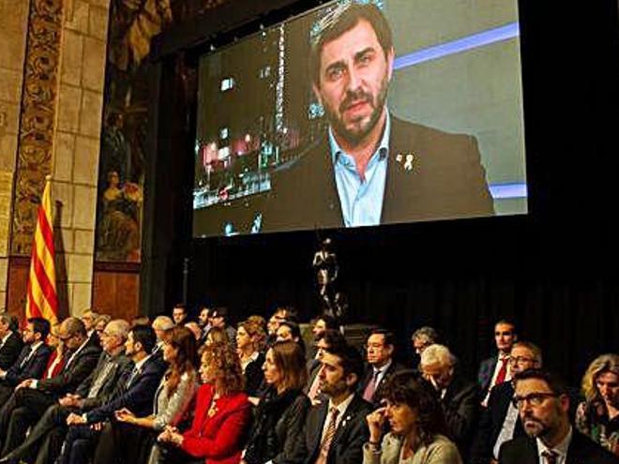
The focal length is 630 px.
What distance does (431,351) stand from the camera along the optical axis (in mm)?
3599

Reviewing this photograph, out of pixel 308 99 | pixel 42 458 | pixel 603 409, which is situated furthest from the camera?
pixel 308 99

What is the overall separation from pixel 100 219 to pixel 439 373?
19.6 ft

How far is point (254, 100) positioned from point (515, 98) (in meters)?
3.34

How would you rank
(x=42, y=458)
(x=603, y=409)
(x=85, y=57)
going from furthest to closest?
(x=85, y=57) → (x=42, y=458) → (x=603, y=409)

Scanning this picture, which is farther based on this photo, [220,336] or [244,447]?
[220,336]

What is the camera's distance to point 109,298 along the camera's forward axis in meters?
8.27

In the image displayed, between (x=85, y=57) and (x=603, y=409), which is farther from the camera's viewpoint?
(x=85, y=57)

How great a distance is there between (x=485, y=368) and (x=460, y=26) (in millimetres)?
2838

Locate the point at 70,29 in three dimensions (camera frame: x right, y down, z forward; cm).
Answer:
(-308, -261, 810)

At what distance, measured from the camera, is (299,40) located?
681 cm

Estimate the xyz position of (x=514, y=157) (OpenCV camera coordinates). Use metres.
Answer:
(1.57, -0.57, 4.86)

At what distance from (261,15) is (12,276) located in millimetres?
4188

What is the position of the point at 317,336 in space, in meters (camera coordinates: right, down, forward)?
(0.06, 0.74, 4.43)

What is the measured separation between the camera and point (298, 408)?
319cm

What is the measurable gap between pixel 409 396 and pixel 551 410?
0.50 meters

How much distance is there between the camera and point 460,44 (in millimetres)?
5320

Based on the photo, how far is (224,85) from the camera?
7.77m

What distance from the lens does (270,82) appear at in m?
7.13

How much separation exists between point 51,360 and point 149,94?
168 inches

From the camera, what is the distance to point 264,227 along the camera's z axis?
7005mm

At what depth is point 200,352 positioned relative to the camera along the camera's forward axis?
3943 mm
